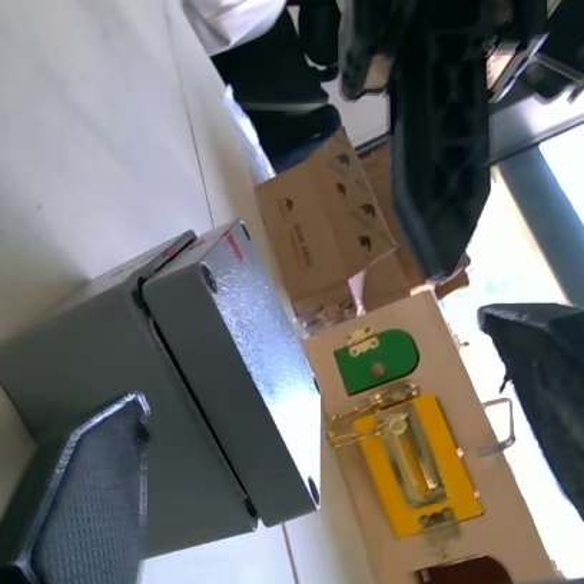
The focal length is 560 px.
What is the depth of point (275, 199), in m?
0.557
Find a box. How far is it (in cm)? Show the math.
Position in the image: (325, 225)
Endpoints: (274, 252), (380, 209)
Span in the image = √((380 - 274)² + (252 - 209)²) = 114 px
Actual span ≈ 10.8 cm
Distance = focal length × actual span / span in the image = 560 × 10.8 / 114 = 53.1 cm
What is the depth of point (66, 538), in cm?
6.8
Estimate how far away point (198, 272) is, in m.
0.105
